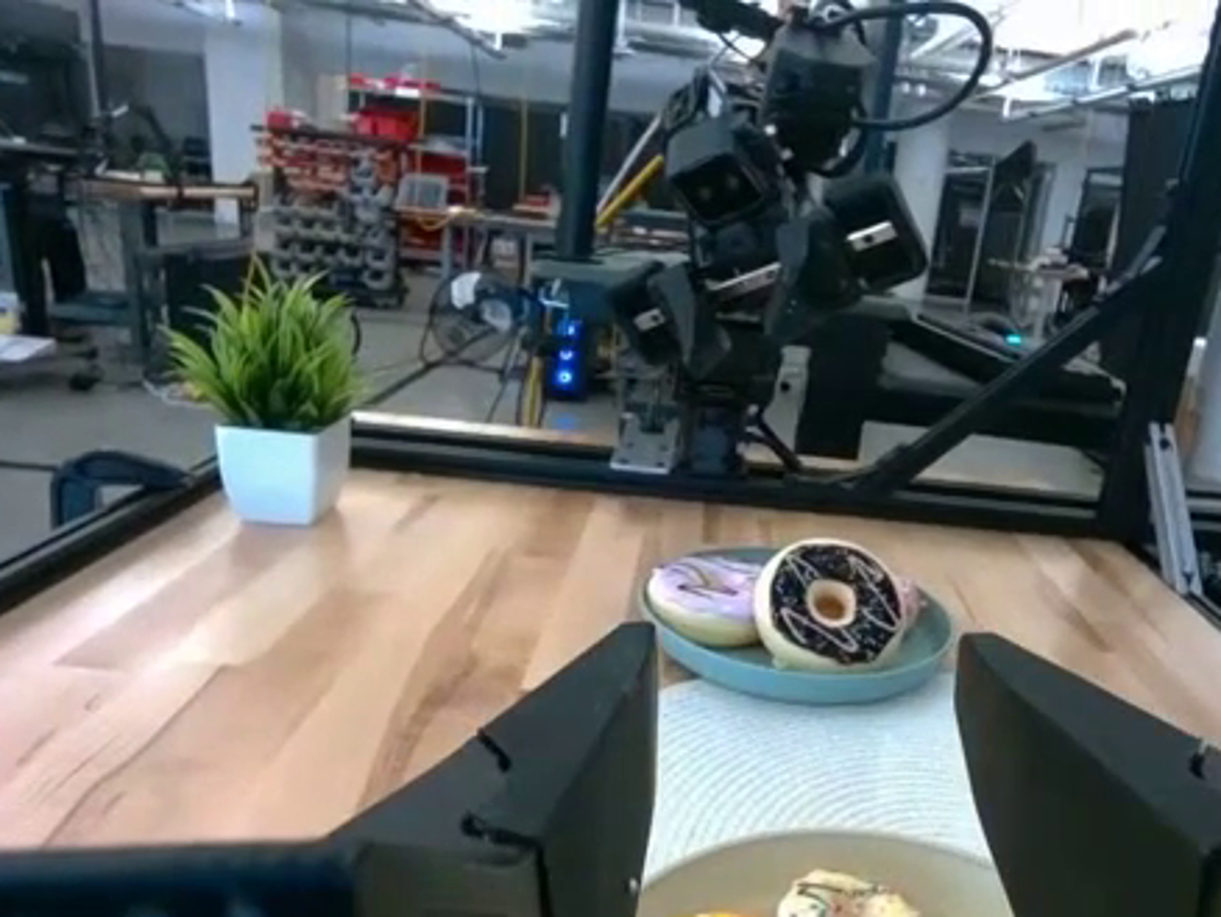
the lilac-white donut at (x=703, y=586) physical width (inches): 2.1
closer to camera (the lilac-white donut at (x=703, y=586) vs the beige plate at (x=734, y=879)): beige plate
